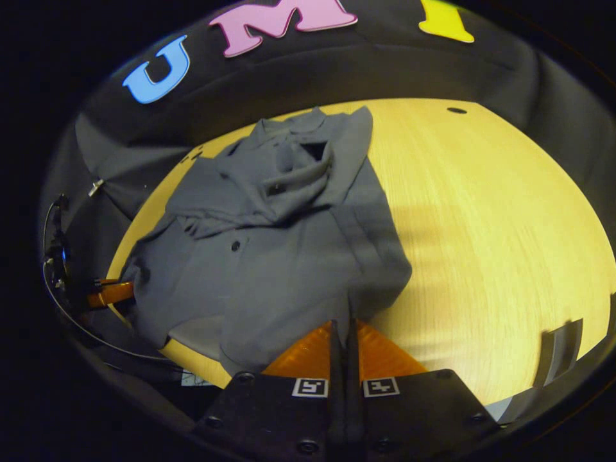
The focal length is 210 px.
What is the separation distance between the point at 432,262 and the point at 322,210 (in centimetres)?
14.0

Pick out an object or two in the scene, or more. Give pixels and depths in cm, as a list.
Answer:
- small dark button (235, 246): 25.9 cm

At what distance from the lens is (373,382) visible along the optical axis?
0.192ft

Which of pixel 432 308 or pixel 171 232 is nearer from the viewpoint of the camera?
pixel 432 308

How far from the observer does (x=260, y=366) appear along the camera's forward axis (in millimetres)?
145

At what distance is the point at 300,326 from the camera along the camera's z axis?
16.3cm

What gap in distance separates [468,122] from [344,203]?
0.43m

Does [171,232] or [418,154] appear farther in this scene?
[171,232]

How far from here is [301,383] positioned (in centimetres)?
6.3

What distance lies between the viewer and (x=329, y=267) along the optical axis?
0.19 metres

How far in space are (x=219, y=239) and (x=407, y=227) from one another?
0.25 meters

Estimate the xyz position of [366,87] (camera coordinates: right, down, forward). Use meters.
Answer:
(0.151, -0.490, 0.455)

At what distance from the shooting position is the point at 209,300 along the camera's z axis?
0.718ft

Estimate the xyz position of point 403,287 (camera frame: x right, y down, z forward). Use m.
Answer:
(0.081, 0.055, 0.157)

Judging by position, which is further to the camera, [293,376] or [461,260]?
[461,260]

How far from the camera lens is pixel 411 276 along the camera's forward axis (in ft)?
0.53

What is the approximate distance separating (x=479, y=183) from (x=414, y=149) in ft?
0.43

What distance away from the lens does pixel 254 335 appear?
17.0 centimetres
